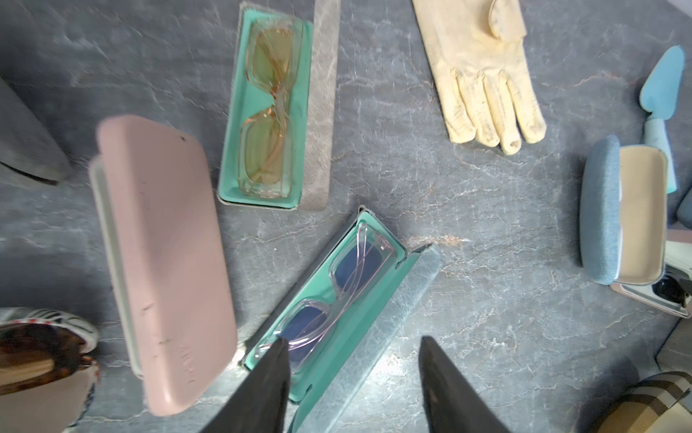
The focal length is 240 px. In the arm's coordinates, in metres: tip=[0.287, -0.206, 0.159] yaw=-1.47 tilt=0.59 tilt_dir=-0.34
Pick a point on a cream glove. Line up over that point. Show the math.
Cream glove: at (474, 32)
Where the gripper would land: (308, 282)
Offset right in the image ≈ 0.185 m
Offset up in the image ≈ 0.255 m
Image right, in the arm's axes = (cos(yaw), sin(yaw)) = (cos(-1.47), sin(-1.47)) = (0.101, -0.995)
Image up, in the arm's axes = (-sin(yaw), cos(yaw)) = (0.995, 0.101)
Move = offset right * image right + offset up * image up = 0.185 * (0.101, -0.995) + 0.255 * (0.995, 0.101) = (0.272, -0.158) m
New position = tip + move = (0.287, -0.206) + (0.272, -0.158) = (0.559, -0.364) m
Length of the move = sqrt(0.272^2 + (-0.158)^2) = 0.315 m
Lined up before moving (within 0.02 m)? 0.315 >= 0.02, so no
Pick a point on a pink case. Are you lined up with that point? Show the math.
Pink case: at (155, 160)
Where the gripper would land: (308, 282)
Offset right in the image ≈ -0.098 m
Offset up in the image ≈ 0.083 m
Image right, in the arm's axes = (cos(yaw), sin(yaw)) = (cos(-1.47), sin(-1.47)) = (0.101, -0.995)
Image up, in the arm's axes = (-sin(yaw), cos(yaw)) = (0.995, 0.101)
Move = offset right * image right + offset up * image up = -0.098 * (0.101, -0.995) + 0.083 * (0.995, 0.101) = (0.073, 0.106) m
New position = tip + move = (0.287, -0.206) + (0.073, 0.106) = (0.360, -0.100) m
Length of the move = sqrt(0.073^2 + 0.106^2) = 0.129 m
Lined up (within 0.02 m)? 0.129 >= 0.02, so no
